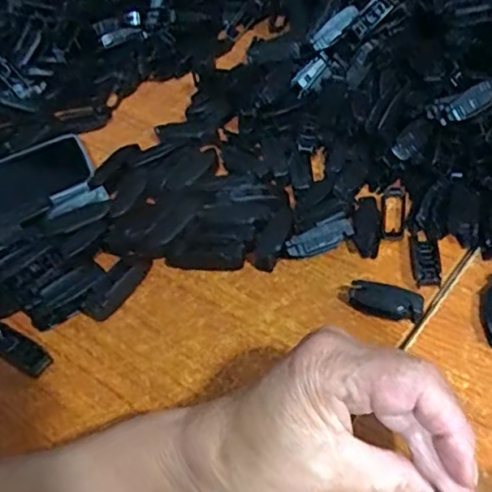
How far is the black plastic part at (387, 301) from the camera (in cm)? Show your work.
Edge pixels: (340, 292), (424, 310)
Actual size ~ 5.6 cm
Size in pixels = sqrt((424 - 340)**2 + (310 - 292)**2) = 86 px
Focal length ~ 590 px
Distance = focal length * actual size / size in pixels = 590 * 5.6 / 86 = 38.4 cm
